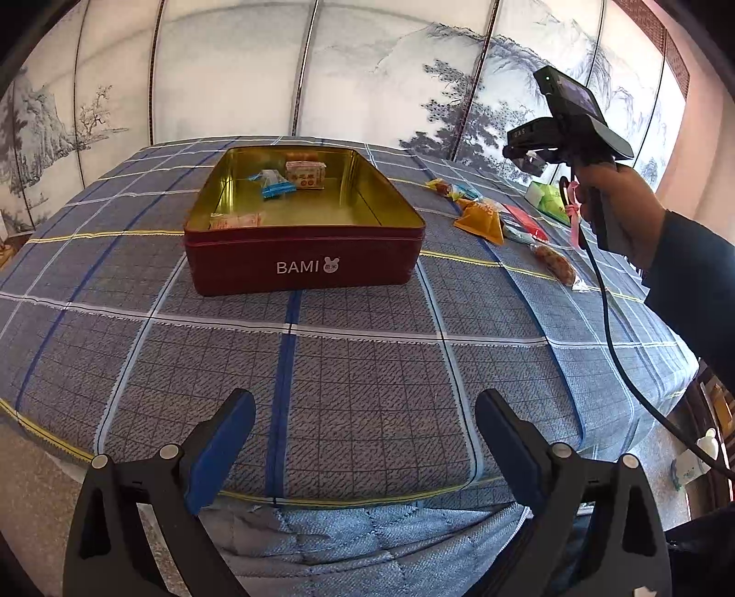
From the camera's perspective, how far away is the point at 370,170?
30.3 cm

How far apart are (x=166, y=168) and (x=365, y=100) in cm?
57.4

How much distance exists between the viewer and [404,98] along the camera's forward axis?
643mm

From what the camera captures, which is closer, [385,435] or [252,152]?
[385,435]

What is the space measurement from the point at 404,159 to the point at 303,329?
538mm

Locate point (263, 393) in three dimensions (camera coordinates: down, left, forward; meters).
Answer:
(0.044, 0.055, 0.141)

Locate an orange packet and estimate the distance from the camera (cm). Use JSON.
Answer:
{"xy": [480, 218], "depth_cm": 32.8}

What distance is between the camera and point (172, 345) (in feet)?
0.481

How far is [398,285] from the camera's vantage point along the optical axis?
0.747 ft

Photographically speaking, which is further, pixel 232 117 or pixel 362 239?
pixel 232 117

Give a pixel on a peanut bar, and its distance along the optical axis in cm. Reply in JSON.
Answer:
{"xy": [556, 269], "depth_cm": 31.2}

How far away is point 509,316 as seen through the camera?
9.04 inches

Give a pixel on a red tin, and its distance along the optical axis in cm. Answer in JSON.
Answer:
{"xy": [303, 257], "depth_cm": 18.4}

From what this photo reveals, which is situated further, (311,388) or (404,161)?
(404,161)

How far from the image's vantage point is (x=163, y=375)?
0.131 metres

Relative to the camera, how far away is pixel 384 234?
0.190 m

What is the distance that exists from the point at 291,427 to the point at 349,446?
31 mm

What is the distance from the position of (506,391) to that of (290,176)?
1.073 ft

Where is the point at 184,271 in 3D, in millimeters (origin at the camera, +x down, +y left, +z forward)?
(-33, 147, 194)

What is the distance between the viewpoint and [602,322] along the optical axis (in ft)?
0.872
